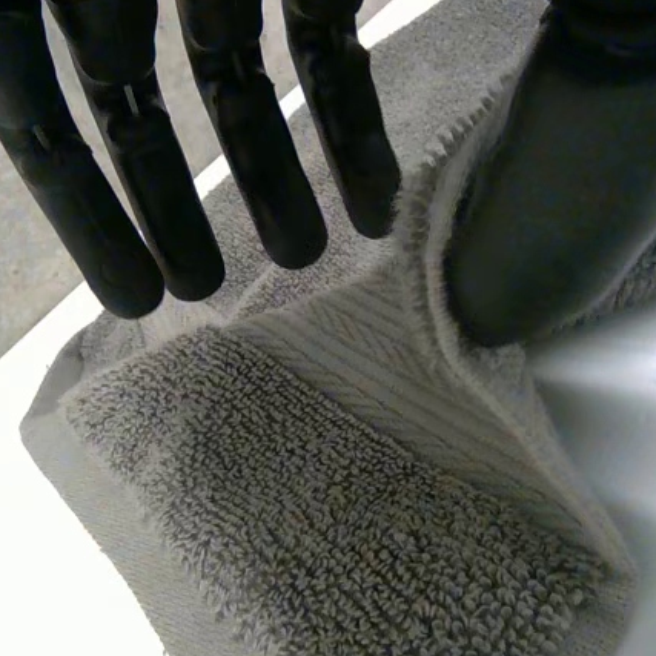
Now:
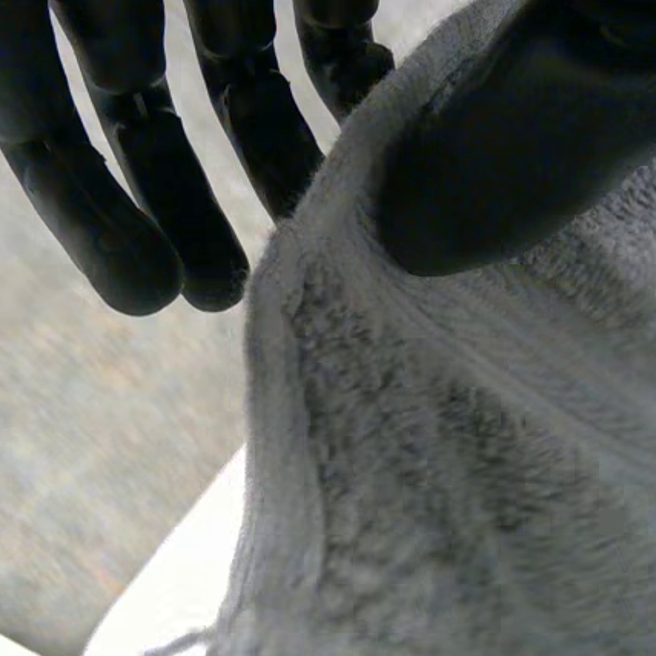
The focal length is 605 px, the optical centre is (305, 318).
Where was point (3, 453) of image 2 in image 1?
out of view
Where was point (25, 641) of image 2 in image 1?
out of view
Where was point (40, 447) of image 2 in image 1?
out of view
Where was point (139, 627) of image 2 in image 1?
out of view
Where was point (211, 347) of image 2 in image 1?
out of view
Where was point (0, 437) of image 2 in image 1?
out of view
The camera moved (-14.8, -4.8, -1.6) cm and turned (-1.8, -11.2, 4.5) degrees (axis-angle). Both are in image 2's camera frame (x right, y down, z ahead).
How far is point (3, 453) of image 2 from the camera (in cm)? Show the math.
In image 1: out of view, so can't triangulate
Depth by eye ≈ 56.2 cm
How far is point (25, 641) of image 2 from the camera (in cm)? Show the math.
In image 1: out of view, so can't triangulate
Depth by eye ≈ 58.3 cm
